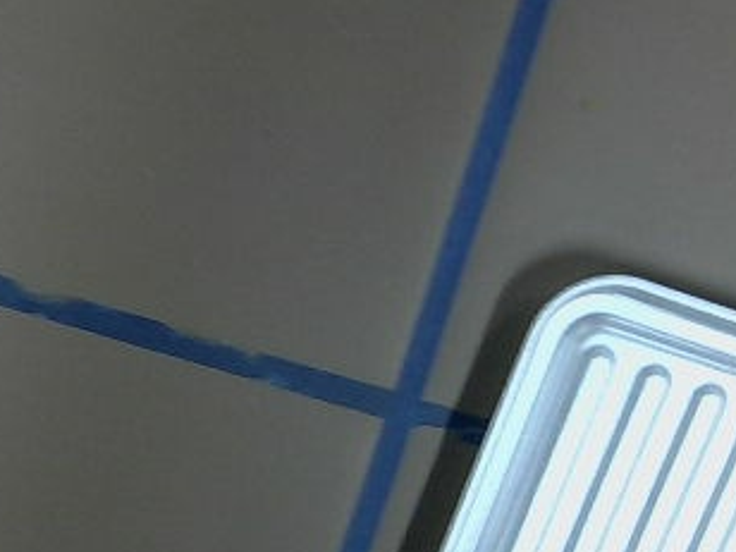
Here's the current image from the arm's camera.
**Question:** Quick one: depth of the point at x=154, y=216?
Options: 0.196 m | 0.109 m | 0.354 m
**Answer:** 0.354 m

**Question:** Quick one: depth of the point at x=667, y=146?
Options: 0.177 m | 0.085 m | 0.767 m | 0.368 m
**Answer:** 0.368 m

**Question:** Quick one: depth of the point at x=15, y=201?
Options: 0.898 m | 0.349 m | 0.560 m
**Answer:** 0.349 m

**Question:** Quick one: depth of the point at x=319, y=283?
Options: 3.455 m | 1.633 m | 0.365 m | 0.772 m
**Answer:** 0.365 m

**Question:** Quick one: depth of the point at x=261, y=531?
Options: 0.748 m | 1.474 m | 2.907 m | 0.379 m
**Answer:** 0.379 m

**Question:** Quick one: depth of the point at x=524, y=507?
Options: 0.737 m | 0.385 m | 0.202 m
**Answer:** 0.385 m

